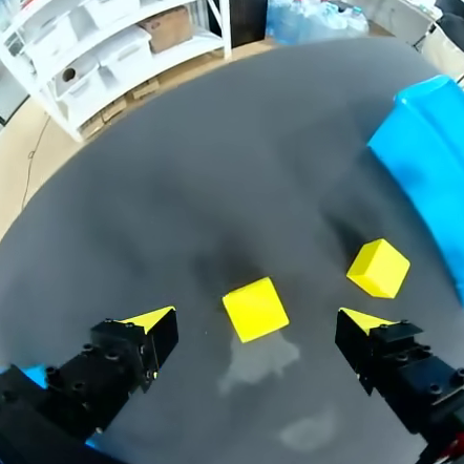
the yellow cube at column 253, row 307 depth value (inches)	4.8
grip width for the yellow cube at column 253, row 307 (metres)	0.031
